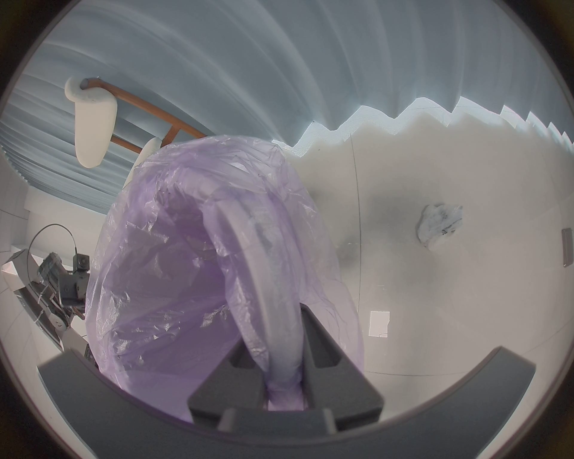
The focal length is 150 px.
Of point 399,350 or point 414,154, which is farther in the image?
point 414,154

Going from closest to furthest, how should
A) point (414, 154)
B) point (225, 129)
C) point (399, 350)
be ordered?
point (399, 350), point (414, 154), point (225, 129)

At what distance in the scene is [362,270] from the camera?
366 mm

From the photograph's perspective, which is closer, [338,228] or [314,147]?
[338,228]

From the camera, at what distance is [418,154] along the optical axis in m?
0.334

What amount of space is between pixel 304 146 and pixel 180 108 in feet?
1.564

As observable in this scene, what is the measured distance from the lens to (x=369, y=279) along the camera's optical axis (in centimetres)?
35.0

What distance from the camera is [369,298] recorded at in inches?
13.30

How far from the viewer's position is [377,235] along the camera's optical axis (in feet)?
1.194

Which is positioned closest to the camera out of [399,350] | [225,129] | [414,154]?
[399,350]

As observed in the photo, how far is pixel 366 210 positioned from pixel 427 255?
196 millimetres

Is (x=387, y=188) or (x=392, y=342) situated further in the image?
(x=387, y=188)

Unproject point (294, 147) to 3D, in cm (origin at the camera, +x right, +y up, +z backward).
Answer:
(3.5, 34.6, -60.0)

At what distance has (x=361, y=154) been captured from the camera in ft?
1.427

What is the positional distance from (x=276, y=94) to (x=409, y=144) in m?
0.441

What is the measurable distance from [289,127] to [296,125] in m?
0.035

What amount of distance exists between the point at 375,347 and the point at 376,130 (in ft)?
2.125

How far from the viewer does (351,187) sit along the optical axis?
43.2cm

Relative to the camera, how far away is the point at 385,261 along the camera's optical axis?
0.339 meters

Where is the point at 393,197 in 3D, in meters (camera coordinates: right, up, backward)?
(0.289, 0.088, -0.358)

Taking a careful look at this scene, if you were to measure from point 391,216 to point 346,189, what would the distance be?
153mm

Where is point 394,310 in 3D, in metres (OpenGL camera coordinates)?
(0.261, -0.193, -0.296)

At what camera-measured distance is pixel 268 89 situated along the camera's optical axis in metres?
0.368
